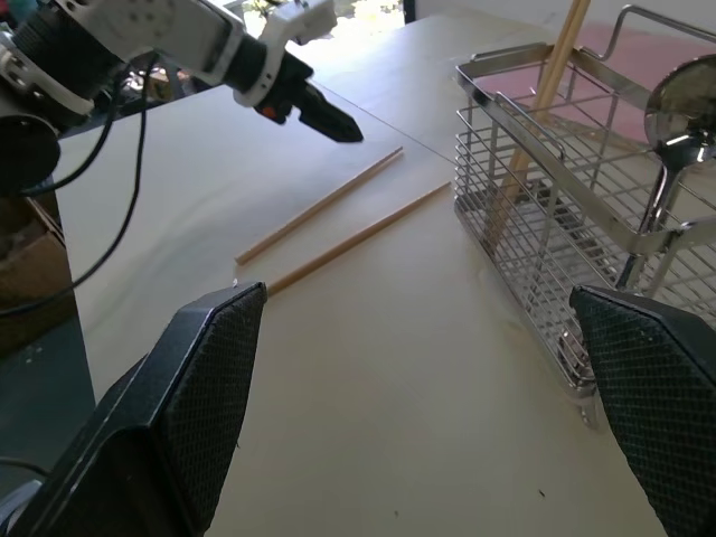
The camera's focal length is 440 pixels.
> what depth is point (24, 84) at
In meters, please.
About 0.294 m.
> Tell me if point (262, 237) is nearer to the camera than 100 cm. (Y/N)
Y
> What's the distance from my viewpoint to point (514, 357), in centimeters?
Somewhere near 29.5 cm.
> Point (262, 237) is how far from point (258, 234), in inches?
It's about 0.3 in.
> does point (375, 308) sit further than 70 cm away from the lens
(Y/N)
N
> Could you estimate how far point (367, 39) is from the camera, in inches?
Its depth is about 31.4 in.
